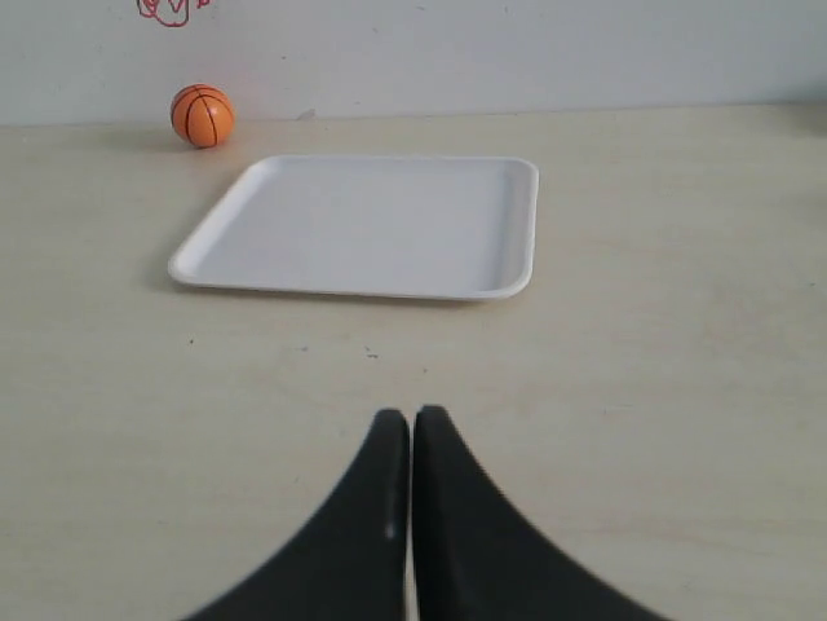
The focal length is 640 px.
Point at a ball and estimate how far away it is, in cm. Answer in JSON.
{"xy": [202, 114], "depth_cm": 62.0}
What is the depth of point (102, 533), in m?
0.302
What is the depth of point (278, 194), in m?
0.555
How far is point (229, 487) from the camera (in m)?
0.317
